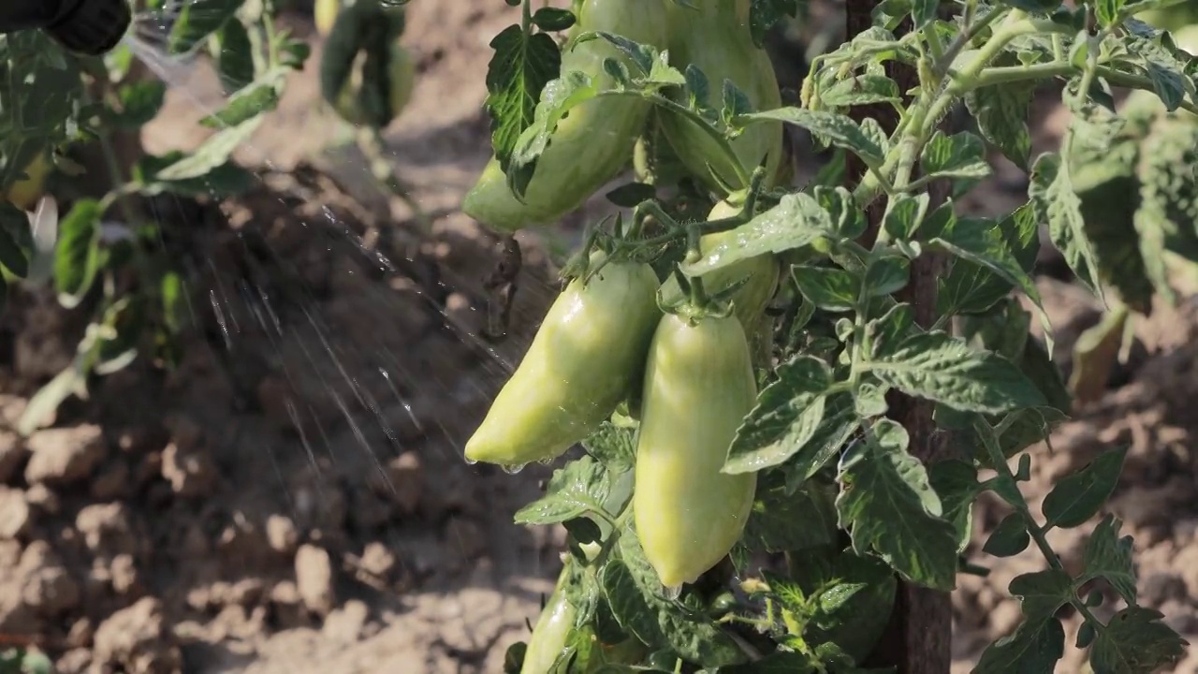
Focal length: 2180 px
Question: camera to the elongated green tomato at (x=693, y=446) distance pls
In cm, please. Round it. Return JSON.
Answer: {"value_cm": 78}

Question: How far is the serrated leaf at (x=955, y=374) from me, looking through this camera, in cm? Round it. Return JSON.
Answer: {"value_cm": 73}

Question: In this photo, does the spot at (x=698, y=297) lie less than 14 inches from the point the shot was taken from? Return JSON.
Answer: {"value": false}

